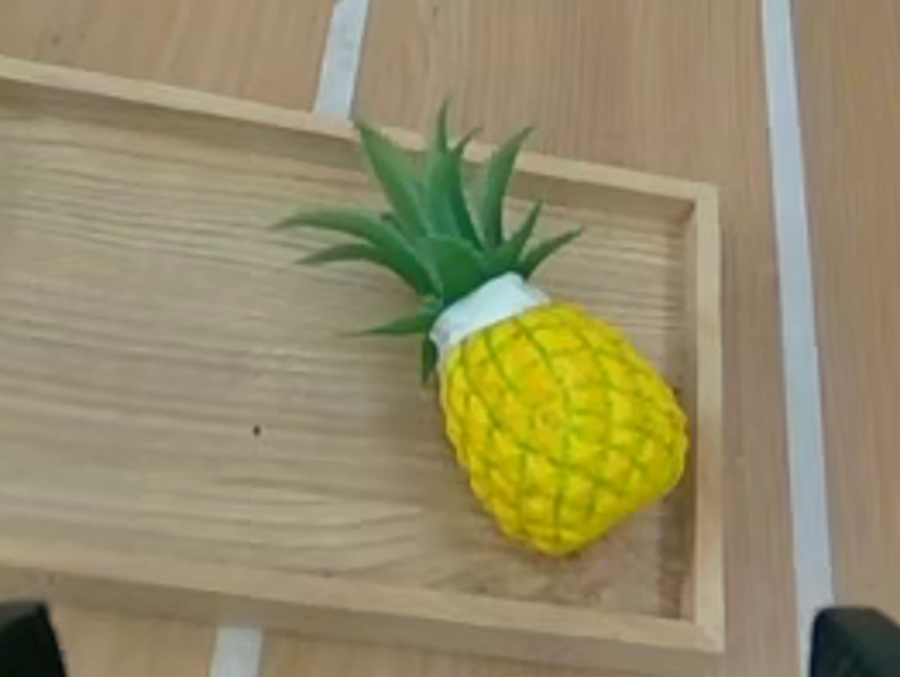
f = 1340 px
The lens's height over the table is 0.362m.
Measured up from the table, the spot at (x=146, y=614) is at 0.000m.
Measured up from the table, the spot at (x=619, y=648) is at 0.017m.
